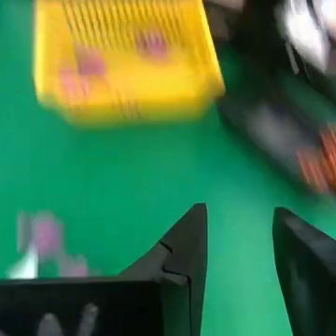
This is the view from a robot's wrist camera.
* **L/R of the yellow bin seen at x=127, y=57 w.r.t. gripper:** Left
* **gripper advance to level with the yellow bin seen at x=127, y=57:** 24 centimetres
